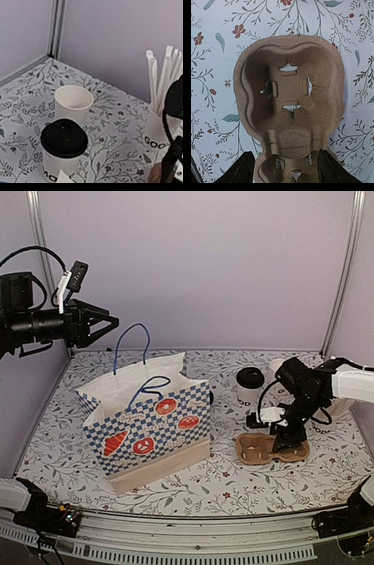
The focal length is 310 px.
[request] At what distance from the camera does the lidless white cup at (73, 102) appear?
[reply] Around 70.4 cm
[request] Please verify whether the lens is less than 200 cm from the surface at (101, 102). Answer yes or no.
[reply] Yes
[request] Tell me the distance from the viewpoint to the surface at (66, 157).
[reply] Around 54.0 cm
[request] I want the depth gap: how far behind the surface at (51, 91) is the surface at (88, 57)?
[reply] Around 15.9 cm
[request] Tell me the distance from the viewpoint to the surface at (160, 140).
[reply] Around 72.5 cm
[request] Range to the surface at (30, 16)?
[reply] Around 88.5 cm
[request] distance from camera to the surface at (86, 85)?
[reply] Around 92.4 cm
